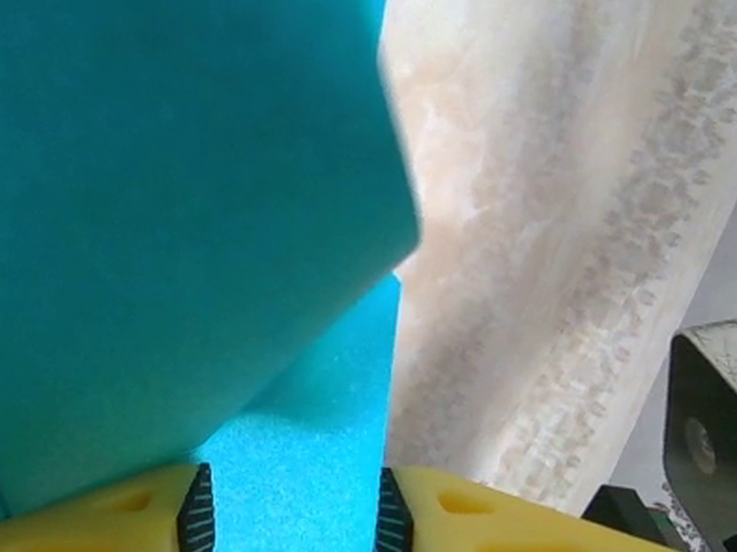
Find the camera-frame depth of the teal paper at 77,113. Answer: 2.3 inches
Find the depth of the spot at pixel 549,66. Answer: 5.8 inches
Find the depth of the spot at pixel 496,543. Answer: 2.9 inches
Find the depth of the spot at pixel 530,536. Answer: 3.0 inches
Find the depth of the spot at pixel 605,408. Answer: 17.4 inches
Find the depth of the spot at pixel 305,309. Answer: 3.5 inches
